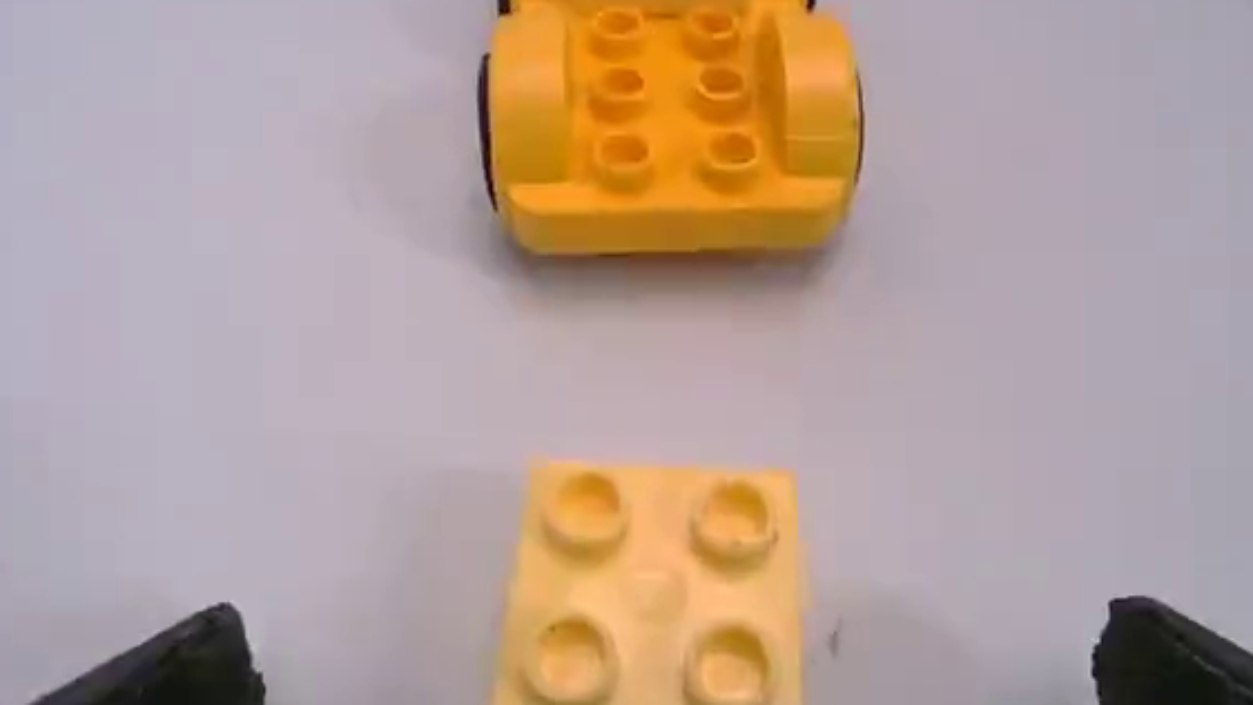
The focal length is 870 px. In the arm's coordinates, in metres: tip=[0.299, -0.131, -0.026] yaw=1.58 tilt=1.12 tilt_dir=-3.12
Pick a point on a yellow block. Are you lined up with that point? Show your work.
Yellow block: pixel (649, 659)
Where the gripper would land if it went straight down: (679, 650)
Error right in the image ~ -0.003 m
Error up in the image ~ -0.003 m
Image right, in the arm's axes = (cos(yaw), sin(yaw)) = (cos(1.58), sin(1.58)) = (-0.009, 1.000)
Image up, in the arm's axes = (-sin(yaw), cos(yaw)) = (-1.000, -0.009)
Move = error right * image right + error up * image up = -0.003 * (-0.009, 1.000) + (-0.003) * (-1.000, -0.009) = (0.003, -0.003) m
New position = tip + move = (0.299, -0.131) + (0.003, -0.003) = (0.302, -0.134) m
Distance to move = sqrt(0.003**2 + (-0.003)**2) = 0.004 m
Lined up (within 0.02 m)? 0.004 < 0.02, so yes
